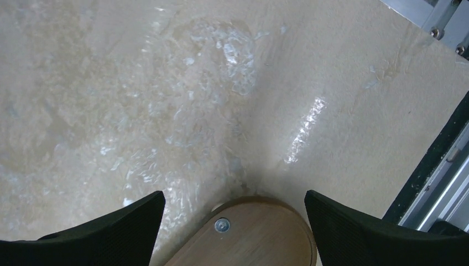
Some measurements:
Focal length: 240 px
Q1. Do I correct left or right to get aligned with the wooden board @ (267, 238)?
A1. right

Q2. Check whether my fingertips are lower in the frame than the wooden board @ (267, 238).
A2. no

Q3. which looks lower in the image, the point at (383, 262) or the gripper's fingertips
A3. the point at (383, 262)

